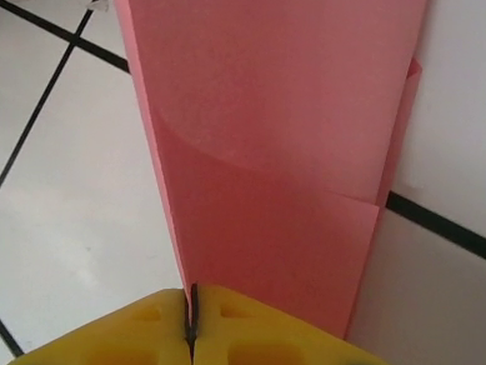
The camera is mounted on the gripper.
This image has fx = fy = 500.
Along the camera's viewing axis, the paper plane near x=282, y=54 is 124 millimeters out.
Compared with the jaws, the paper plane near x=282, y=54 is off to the right.
